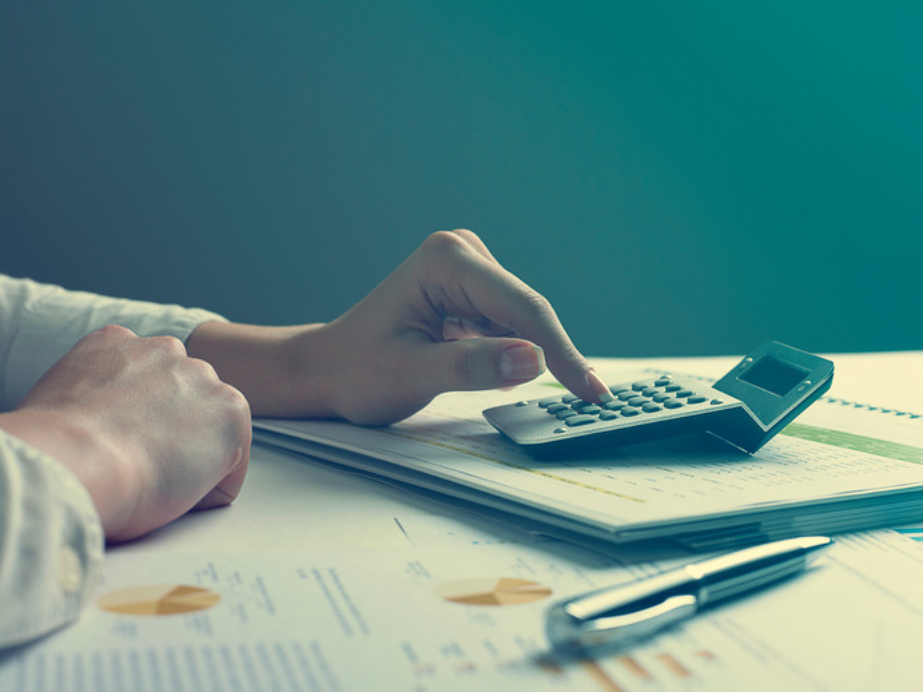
What's the distance from my viewpoint to the calculator keypad at (625, 402)?
0.579 m

Depth-wise, which is further back, the pen at (675, 593) or the calculator at (675, 408)?
the calculator

need distance the point at (644, 605) to the calculator at (675, 408)
0.165 m

Where along the depth axis is the pen clip at (617, 623), counting from the camera?
0.394 m

Looking at this photo, what's the depth of the point at (130, 506)?
0.448 m

What's the depth to the point at (51, 557)?
0.392 m

How far do you reckon the pen at (675, 593) is from the calculator keypad at (625, 402)?
0.172 m

Check whether the point at (285, 384) lies at a greater depth than the point at (644, 605). Answer yes or no.
yes

